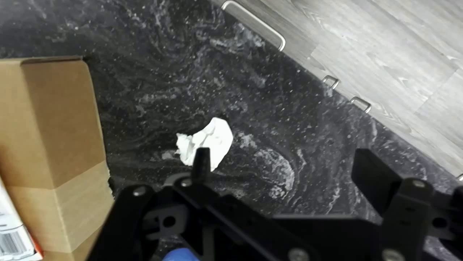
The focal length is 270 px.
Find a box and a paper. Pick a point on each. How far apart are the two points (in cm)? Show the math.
Box: pixel (53, 168), depth ≈ 25.4 cm
Paper: pixel (212, 138), depth ≈ 27.3 cm
Offset in the image plane ≈ 15.3 cm
Depth offset = 27.3 - 25.4 = 1.9 cm
Total distance = √(offset in the image plane² + depth offset²) = √(15.3² + 1.9²) = 15.4 cm
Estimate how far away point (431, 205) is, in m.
0.098
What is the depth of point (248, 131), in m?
0.297
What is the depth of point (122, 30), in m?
0.284
